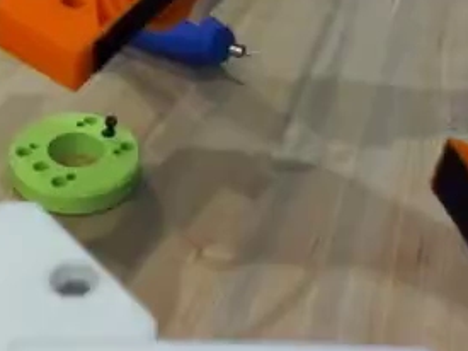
Judging by the image, how wide do you think the lime-green disc located at (74, 159) is? 3.3 in
Tell me the distance from the viewpoint to the lime-green disc located at (74, 159). 17.0 in
